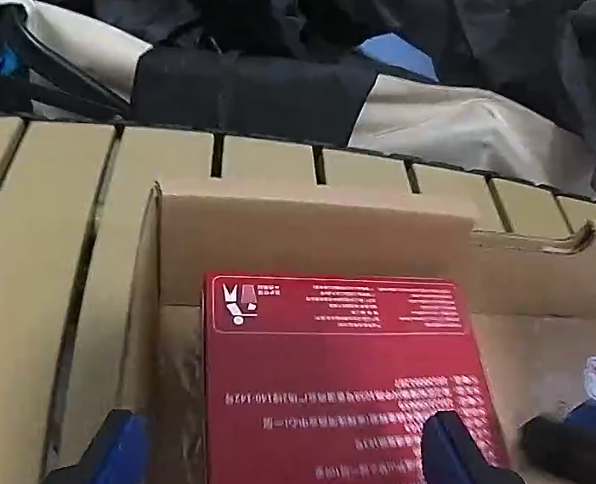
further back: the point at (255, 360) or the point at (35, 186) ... The point at (35, 186).
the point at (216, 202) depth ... 0.176 m.
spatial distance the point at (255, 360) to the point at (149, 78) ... 0.254 m.
